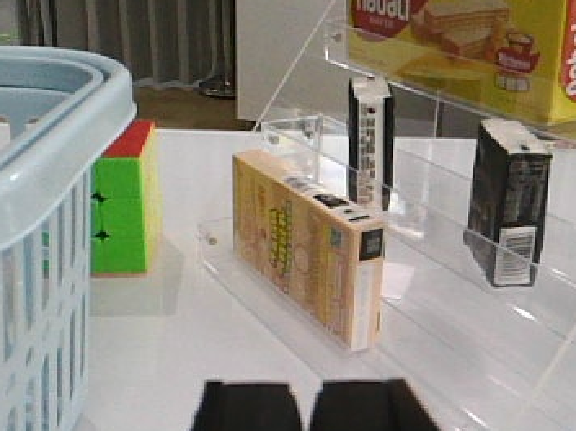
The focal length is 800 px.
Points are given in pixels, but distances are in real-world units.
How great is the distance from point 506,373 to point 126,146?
29.9 centimetres

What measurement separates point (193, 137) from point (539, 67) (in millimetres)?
515

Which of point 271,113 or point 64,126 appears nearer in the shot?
point 64,126

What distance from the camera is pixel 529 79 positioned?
0.444 m

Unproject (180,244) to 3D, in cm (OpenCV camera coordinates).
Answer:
(-8.5, 2.3, 63.7)

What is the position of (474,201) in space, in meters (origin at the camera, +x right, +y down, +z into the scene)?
(0.101, -0.007, 0.434)

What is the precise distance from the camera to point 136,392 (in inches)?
17.82

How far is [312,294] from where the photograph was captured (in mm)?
504

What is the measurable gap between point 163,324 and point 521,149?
25.7 centimetres

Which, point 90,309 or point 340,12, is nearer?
point 90,309

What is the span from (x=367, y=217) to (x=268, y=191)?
3.60 inches

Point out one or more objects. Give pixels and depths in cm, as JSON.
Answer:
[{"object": "black-and-white pack", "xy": [369, 141], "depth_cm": 49.2}, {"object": "colour cube", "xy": [124, 198], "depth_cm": 56.2}, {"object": "tan carton", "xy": [304, 244], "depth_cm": 50.4}, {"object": "black tissue pack", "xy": [509, 201], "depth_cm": 39.2}, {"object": "yellow Nabati box", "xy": [478, 13], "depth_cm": 46.6}]

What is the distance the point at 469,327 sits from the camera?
0.525 metres

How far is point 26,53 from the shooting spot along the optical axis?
0.401 metres

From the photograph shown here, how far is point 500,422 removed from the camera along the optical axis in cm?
43.3

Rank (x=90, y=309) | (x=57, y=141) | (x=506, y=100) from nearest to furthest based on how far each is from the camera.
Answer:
(x=57, y=141) < (x=506, y=100) < (x=90, y=309)

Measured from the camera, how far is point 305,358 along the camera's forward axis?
488 millimetres

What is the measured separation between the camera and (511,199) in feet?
1.285
